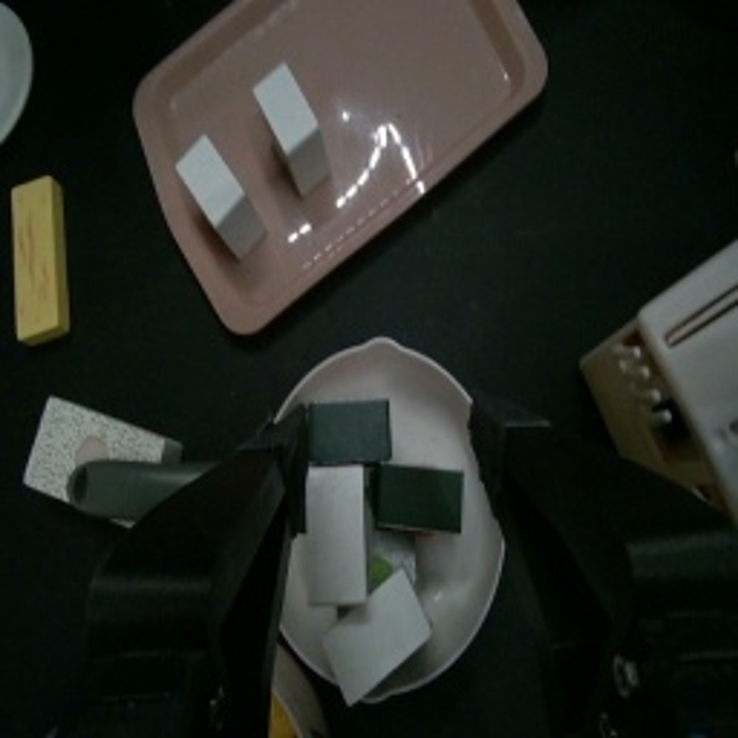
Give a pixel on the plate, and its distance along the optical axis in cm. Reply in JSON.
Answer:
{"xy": [436, 116], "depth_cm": 27.6}

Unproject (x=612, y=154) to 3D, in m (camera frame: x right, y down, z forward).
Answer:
(0.147, -0.097, 0.269)

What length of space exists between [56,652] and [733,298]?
13.56 inches

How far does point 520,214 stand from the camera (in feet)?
0.878

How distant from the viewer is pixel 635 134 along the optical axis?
27.0 centimetres

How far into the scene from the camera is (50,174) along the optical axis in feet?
0.974

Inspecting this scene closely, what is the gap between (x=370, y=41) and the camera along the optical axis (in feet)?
0.946

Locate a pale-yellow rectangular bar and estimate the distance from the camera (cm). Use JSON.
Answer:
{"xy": [41, 255], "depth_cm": 27.5}

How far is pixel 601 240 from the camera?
0.260m

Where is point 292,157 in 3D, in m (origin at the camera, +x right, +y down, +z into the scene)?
(-0.041, -0.086, 0.243)

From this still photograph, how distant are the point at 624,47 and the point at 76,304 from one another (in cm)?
36.3

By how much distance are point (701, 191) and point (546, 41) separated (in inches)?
4.54

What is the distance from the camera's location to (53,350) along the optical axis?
0.276 metres

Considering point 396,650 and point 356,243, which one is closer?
point 396,650

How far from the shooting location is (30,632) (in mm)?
251

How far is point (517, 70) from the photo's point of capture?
270mm

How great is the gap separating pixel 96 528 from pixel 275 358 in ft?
0.411

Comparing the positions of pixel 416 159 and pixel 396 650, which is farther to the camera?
pixel 416 159

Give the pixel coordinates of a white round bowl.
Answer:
[390,390]
